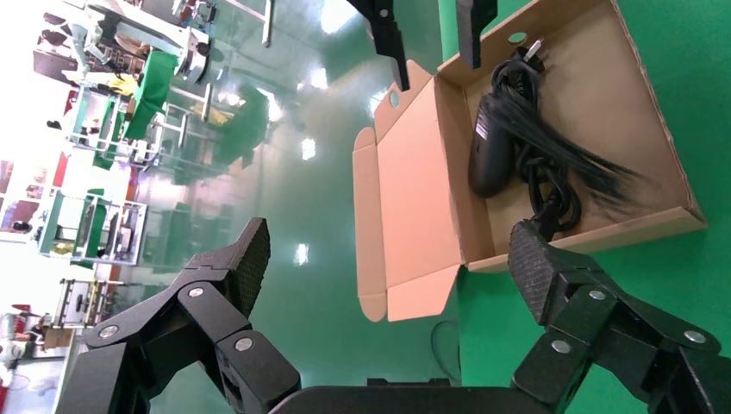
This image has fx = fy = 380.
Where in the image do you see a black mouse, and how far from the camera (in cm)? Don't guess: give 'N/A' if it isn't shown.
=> [490, 151], 38 centimetres
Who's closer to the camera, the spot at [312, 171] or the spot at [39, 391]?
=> The spot at [312, 171].
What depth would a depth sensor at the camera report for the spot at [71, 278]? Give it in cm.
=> 520 centimetres.
